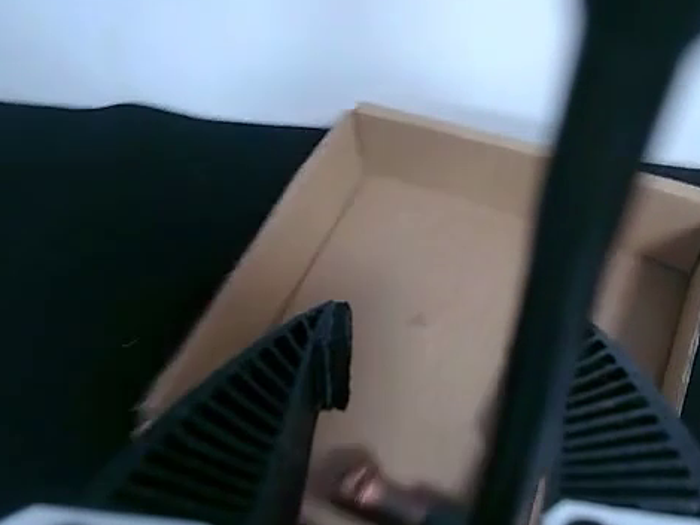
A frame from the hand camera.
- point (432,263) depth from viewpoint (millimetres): 298
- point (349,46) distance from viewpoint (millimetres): 305
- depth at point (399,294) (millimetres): 293
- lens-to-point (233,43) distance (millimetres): 321
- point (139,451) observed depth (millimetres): 94
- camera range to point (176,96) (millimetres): 362
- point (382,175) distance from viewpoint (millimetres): 326
